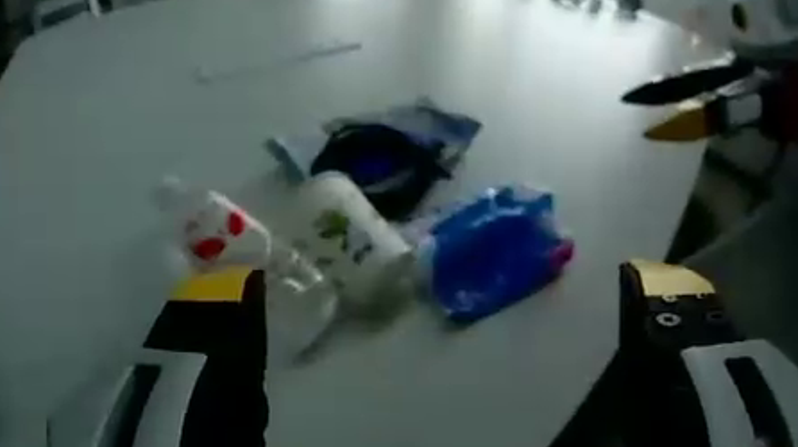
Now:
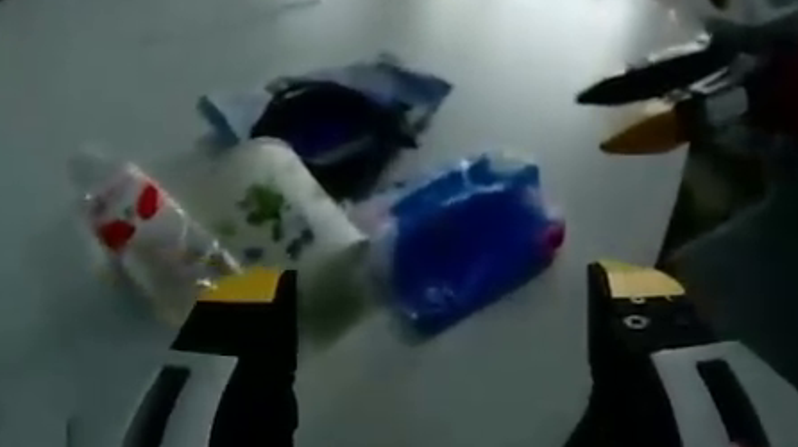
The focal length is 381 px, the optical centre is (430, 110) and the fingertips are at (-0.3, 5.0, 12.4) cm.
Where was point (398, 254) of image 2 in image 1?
[436, 264]
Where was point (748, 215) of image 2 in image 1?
[743, 228]
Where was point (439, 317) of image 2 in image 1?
[468, 315]
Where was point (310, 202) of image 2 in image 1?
[369, 223]
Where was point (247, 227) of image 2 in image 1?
[321, 242]
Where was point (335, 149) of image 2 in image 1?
[384, 180]
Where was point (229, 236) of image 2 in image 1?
[306, 249]
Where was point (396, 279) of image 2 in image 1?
[435, 283]
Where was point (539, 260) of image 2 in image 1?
[550, 272]
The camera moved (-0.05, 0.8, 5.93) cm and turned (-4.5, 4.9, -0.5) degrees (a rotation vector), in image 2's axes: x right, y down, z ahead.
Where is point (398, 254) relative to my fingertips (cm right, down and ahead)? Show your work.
Same point in image 1: (436, 264)
Lens distortion: too large to triangulate
Estimated depth ≈ 19.9 cm
Right of the camera ≈ -1.8 cm
Down from the camera ≈ 8.0 cm
Offset = (right, down, depth) − fingertips = (-1.8, 8.0, 19.9) − (-0.3, 5.0, 12.4) = (-1.5, 3.0, 7.5) cm
Between the fingers? no
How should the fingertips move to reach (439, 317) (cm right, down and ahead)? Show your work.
Same point in image 1: (468, 315)
Lens distortion: too large to triangulate
Estimated depth ≈ 19.0 cm
Right of the camera ≈ 0.5 cm
Down from the camera ≈ 11.6 cm
Offset = (right, down, depth) − fingertips = (0.5, 11.6, 19.0) − (-0.3, 5.0, 12.4) = (0.8, 6.6, 6.6) cm
Between the fingers? no
